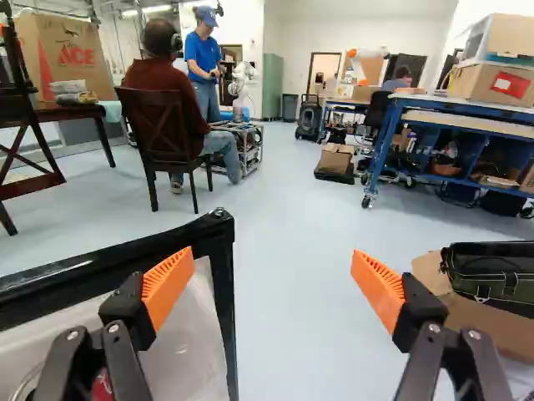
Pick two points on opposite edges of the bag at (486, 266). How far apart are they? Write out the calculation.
Physical size ≈ 26.2 cm
Endpoints: (486, 241), (486, 303)
Size in the image = 303 - 241 = 62 px
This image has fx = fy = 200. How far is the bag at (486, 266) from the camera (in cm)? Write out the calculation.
Distance from the camera = focal length · physical size / size in the image = 200 · 26.2 / 62 = 84.5 cm
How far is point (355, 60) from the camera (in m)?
4.210
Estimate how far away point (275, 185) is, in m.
2.303
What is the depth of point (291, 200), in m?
2.020
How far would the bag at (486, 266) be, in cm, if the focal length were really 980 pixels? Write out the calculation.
Distance from the camera = focal length · physical size / size in the image = 980 · 26.2 / 62 = 414.1 cm
